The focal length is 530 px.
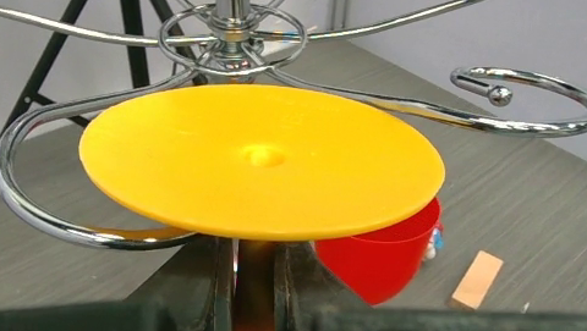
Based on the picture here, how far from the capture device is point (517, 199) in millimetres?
629

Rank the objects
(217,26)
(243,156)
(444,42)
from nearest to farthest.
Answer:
(243,156) → (217,26) → (444,42)

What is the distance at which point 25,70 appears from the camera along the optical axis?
650 millimetres

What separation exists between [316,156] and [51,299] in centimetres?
45.0

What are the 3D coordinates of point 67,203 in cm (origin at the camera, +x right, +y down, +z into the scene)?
(-25.4, 4.3, 58.2)

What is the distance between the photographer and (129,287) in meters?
0.496

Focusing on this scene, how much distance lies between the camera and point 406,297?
50.7cm

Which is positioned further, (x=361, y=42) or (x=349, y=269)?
(x=361, y=42)

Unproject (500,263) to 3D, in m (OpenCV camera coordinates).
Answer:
(0.206, 0.098, 0.533)

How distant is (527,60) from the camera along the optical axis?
749 millimetres

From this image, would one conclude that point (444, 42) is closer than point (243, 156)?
No

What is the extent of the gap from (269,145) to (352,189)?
0.077 feet

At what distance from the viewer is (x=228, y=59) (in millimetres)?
202

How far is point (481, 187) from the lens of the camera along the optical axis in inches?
25.36

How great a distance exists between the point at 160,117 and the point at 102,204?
0.500 metres

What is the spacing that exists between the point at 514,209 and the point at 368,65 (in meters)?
0.365

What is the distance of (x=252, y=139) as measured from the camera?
0.118 m

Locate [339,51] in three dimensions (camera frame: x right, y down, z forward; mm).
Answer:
(78, -195, 912)

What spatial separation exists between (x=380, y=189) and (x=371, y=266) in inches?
10.18

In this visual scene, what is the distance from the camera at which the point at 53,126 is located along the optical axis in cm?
69.6

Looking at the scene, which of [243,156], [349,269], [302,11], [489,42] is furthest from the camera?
[302,11]

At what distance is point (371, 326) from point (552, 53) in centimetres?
78.1

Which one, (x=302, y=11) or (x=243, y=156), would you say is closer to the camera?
(x=243, y=156)
